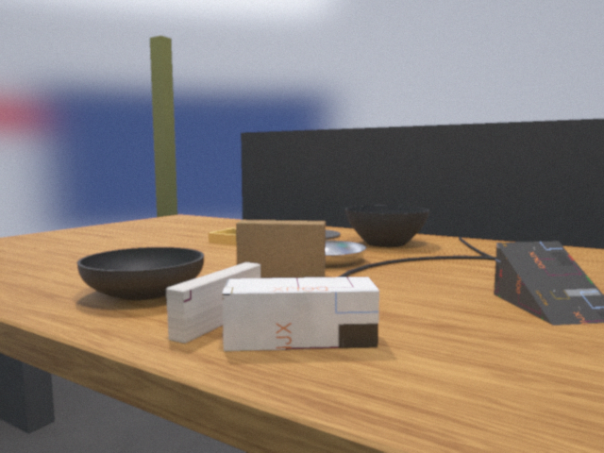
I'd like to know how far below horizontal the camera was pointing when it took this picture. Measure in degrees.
8
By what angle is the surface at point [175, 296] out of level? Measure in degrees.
90
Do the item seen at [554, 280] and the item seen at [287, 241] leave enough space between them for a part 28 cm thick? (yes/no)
no
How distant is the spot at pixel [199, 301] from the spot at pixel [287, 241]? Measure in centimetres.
18
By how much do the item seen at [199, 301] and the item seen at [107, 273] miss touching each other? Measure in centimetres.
5
